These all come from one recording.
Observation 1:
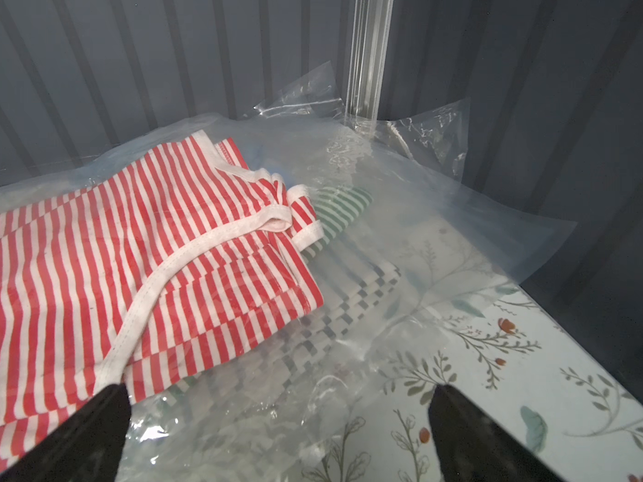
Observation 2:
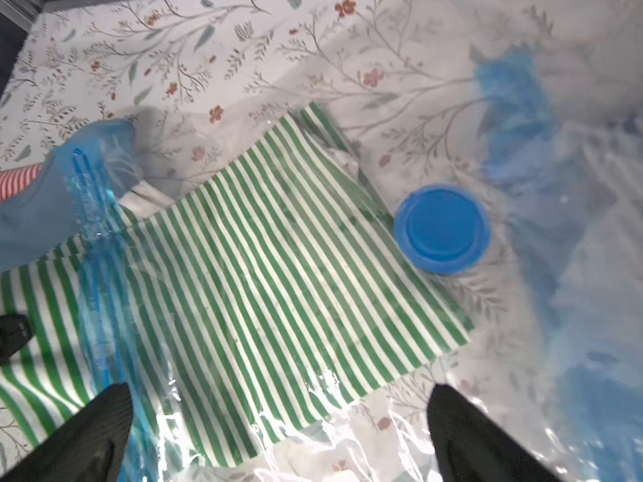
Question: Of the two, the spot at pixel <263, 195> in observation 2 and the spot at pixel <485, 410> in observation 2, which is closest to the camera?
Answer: The spot at pixel <485, 410> in observation 2

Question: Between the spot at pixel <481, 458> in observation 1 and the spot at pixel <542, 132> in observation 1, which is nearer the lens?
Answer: The spot at pixel <481, 458> in observation 1

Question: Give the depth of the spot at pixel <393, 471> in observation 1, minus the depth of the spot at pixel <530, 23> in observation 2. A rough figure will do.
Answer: -5 centimetres

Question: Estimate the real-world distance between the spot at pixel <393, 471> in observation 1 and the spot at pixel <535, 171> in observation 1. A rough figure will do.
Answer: 26 centimetres

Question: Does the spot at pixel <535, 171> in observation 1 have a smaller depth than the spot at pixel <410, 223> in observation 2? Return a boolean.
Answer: False

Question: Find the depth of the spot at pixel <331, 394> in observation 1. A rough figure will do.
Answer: 21 centimetres

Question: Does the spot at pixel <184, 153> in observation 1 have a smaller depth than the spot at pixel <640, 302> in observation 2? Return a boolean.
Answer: False

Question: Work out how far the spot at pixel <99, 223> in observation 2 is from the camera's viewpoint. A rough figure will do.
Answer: 22 centimetres

